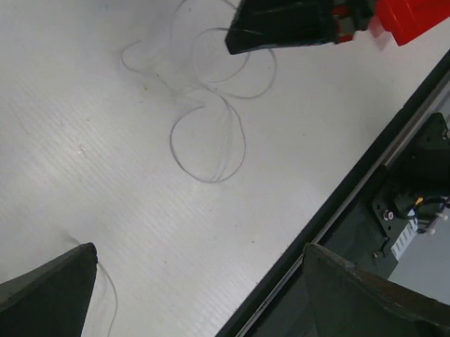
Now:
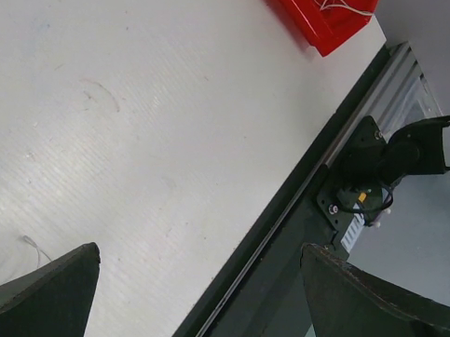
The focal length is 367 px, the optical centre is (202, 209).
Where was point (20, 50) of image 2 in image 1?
[75, 35]
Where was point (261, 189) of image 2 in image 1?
[315, 191]
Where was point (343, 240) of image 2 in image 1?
[393, 247]
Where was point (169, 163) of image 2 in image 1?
[223, 162]
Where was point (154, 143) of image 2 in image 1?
[209, 140]
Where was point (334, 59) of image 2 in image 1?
[410, 47]
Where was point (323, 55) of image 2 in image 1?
[400, 44]
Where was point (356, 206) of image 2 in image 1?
[412, 212]
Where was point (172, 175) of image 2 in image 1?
[225, 175]
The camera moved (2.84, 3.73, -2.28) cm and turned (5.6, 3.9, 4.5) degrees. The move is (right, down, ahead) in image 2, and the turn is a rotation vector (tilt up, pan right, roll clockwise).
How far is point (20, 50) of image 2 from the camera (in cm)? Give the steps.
In image 1: (75, 35)
Lens distortion: small
Corrected for the turn = (75, 35) rotated by (-5.6, -3.9, -4.5) degrees = (40, 84)
Disparity in y = 84 − 50 = 34 px
Pixels from centre = 84 − 209 = -125 px
Depth = (focal length × move down − pixels from centre × move ahead) / disparity = (367 × 3.73 − (-125) × (-2.28)) / 34 = (1368.91 − 285) / 34 = 1083.91 / 34 = 31.9 cm
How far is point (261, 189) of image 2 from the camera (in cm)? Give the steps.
In image 1: (315, 191)
Lens distortion: small
Corrected for the turn = (315, 191) rotated by (-5.6, -3.9, -4.5) degrees = (288, 219)
Disparity in y = 219 − 189 = 30 px
Pixels from centre = 219 − 209 = 10 px
Depth = (focal length × move down − pixels from centre × move ahead) / disparity = (367 × 3.73 − 10 × (-2.28)) / 30 = (1368.91 − (-22.8)) / 30 = 1391.71 / 30 = 46.4 cm
